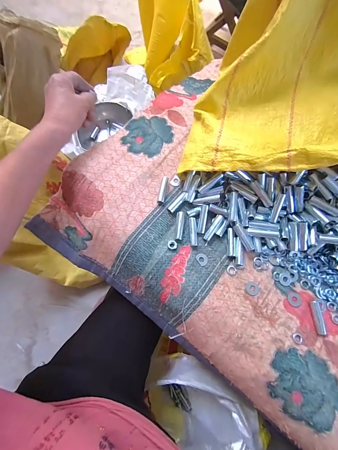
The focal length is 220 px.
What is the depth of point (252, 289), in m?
0.31
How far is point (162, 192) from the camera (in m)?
0.34
